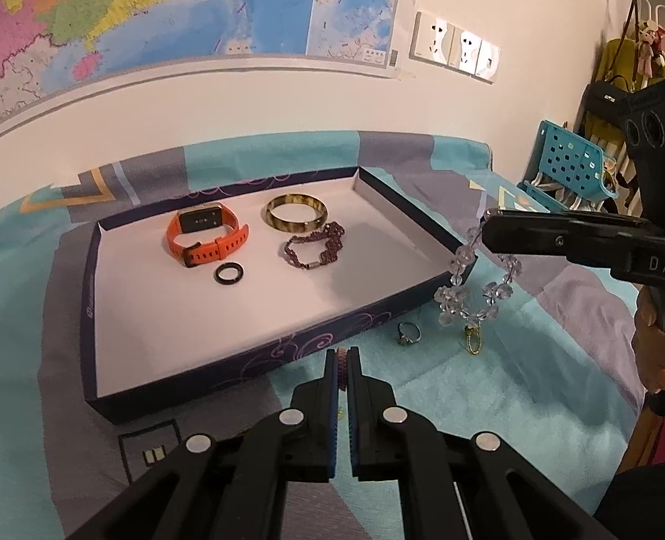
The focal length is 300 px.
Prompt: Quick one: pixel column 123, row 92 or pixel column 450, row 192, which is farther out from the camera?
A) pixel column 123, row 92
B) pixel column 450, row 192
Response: B)

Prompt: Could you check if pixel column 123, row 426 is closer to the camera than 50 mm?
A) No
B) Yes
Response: A)

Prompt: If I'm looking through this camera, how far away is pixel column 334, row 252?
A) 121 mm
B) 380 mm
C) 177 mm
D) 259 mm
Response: D)

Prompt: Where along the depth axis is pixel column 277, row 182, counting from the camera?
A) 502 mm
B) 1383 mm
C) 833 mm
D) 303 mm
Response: D)

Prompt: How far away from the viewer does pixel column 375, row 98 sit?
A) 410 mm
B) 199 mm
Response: A)

